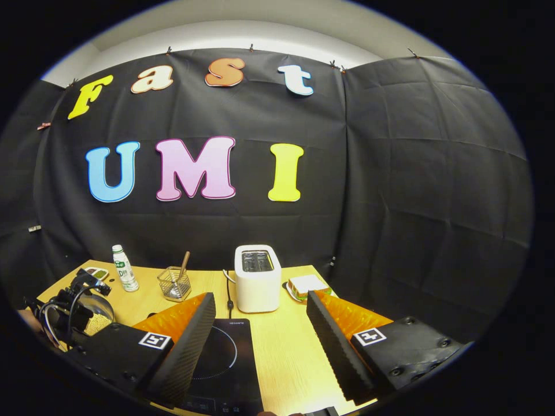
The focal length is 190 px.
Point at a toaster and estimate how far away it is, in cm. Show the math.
Location: (258, 277)
Edge pixels: (235, 279), (281, 279)
Size in the image = 281 − 235 = 46 px
Physical size ≈ 12.3 cm
Depth = focal length × physical size ÷ size in the image = 190 × 12.3 ÷ 46 = 50.8 cm
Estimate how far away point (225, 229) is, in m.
0.901
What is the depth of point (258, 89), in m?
0.789
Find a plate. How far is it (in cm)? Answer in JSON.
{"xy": [291, 294], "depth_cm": 57.0}
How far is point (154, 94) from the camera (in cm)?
66.2
